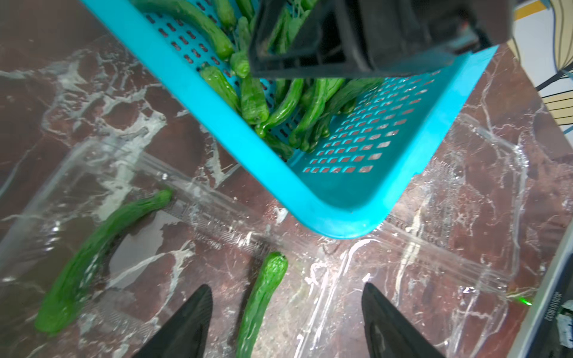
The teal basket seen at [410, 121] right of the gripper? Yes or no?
yes

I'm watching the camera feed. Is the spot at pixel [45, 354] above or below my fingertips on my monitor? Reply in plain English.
The spot at pixel [45, 354] appears below the fingertips in the camera image.

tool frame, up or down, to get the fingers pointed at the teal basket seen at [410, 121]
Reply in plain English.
In the gripper's own frame, the vertical direction toward the teal basket seen at [410, 121] is up.

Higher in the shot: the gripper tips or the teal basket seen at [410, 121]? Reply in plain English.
The teal basket seen at [410, 121] is higher in the shot.

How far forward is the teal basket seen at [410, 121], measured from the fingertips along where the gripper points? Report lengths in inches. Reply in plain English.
To be level with the teal basket seen at [410, 121], the gripper must still advance 2.4 inches.

